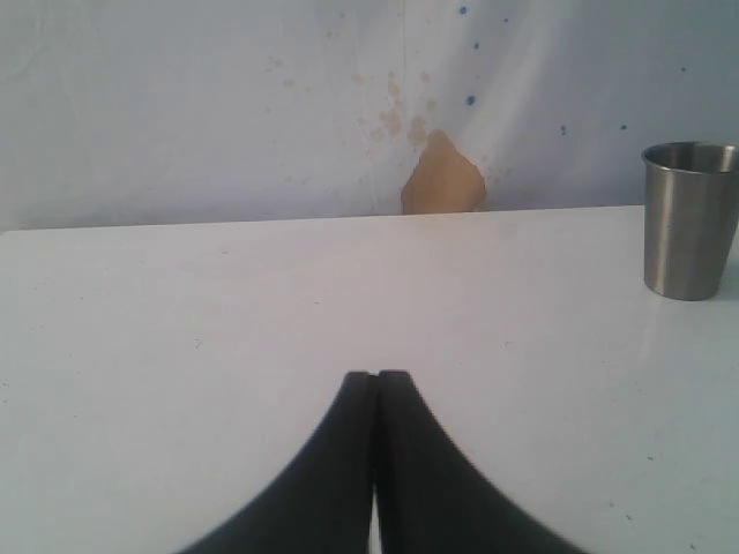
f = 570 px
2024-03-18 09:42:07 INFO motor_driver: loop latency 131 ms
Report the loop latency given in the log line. 131 ms
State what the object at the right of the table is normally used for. Holding drinks
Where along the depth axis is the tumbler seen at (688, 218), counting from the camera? Around 464 mm.
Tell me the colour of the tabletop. The tabletop is white.
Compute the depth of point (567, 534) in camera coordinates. Around 298 mm.
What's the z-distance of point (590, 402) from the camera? Around 388 mm.
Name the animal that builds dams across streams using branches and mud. Beavers build dams from branches and mud.
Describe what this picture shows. A metal cup stands on the right side of a plain white table, with a stained pale wall behind it and dark gripper fingers at the bottom of the view.
